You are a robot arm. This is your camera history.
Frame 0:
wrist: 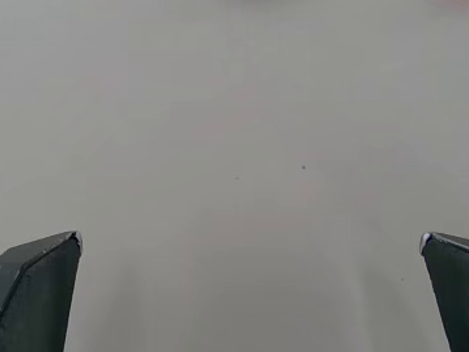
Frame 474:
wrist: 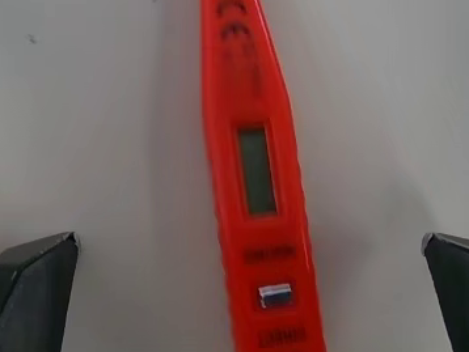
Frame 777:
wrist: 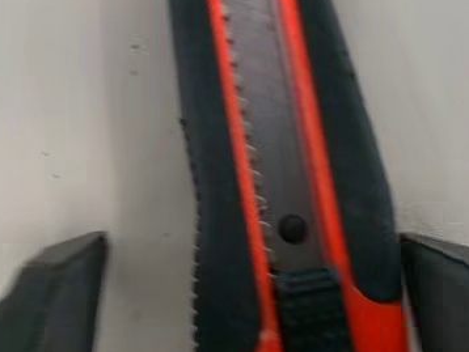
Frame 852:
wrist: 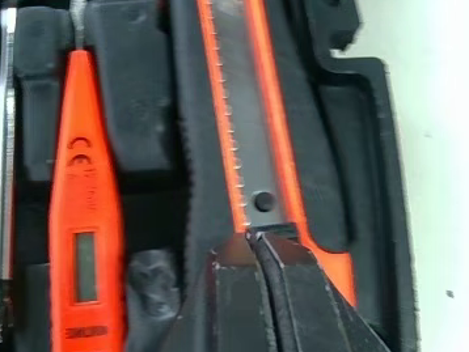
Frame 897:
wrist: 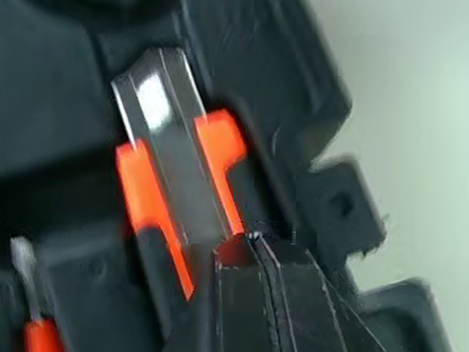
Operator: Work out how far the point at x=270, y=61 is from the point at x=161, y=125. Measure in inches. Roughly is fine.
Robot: 1
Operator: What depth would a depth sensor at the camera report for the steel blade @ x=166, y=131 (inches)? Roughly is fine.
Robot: 5
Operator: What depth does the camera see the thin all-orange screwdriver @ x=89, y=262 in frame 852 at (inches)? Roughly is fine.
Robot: 5
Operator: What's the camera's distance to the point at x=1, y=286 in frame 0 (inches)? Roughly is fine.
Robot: 3
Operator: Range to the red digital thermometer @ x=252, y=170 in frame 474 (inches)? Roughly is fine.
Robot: 4
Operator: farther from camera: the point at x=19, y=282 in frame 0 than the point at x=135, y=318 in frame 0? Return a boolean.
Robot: false
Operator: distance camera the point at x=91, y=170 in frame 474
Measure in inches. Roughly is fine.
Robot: 4
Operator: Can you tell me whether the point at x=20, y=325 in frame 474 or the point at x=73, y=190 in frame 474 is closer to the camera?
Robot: point at x=20, y=325 in frame 474
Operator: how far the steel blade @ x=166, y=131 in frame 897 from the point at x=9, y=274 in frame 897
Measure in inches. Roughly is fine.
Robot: 2
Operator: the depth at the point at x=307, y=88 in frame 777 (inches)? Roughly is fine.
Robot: 4
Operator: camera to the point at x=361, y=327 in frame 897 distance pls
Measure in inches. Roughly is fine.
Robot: 3
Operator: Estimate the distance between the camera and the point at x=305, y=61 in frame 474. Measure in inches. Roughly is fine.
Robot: 4
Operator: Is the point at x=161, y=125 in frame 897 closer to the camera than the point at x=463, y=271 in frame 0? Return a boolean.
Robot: false
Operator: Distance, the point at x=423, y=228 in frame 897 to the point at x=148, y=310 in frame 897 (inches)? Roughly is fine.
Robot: 3
